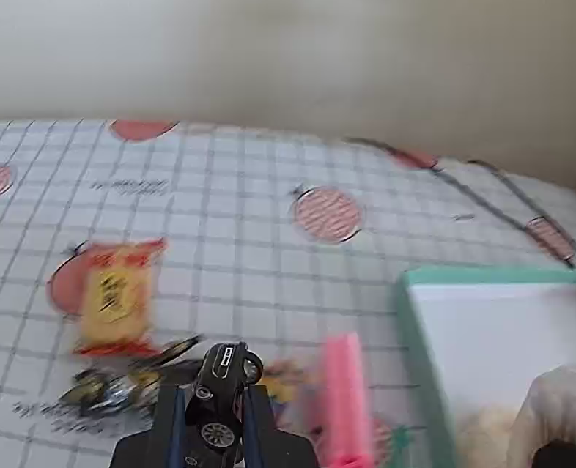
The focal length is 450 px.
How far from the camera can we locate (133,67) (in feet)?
1.59

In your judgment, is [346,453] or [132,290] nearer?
[346,453]

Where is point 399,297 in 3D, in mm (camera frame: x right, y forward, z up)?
(80, 312, -43)

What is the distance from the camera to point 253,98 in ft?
1.72

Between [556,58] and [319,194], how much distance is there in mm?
387

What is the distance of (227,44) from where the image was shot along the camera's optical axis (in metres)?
0.48

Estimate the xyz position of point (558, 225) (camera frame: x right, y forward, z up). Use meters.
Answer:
(0.312, 0.449, 0.019)

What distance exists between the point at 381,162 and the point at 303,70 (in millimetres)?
145

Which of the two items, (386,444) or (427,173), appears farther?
(427,173)

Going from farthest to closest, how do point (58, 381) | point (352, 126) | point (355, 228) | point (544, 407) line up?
1. point (352, 126)
2. point (355, 228)
3. point (58, 381)
4. point (544, 407)

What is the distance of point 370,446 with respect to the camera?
0.717 feet

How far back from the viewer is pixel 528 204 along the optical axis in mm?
465

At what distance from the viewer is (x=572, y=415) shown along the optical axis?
0.12m

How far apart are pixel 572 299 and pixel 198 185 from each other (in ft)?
1.20

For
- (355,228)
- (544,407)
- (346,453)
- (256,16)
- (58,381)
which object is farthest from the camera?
(256,16)

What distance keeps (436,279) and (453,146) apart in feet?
1.03

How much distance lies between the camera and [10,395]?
222 mm

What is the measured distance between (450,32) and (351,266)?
0.32 metres

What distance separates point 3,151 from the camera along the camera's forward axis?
390mm

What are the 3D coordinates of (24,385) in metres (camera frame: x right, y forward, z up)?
(-0.159, 0.229, -0.091)

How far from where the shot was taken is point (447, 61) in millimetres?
494

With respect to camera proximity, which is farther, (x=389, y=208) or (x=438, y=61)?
(x=438, y=61)

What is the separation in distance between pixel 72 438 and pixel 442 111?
53.2 centimetres
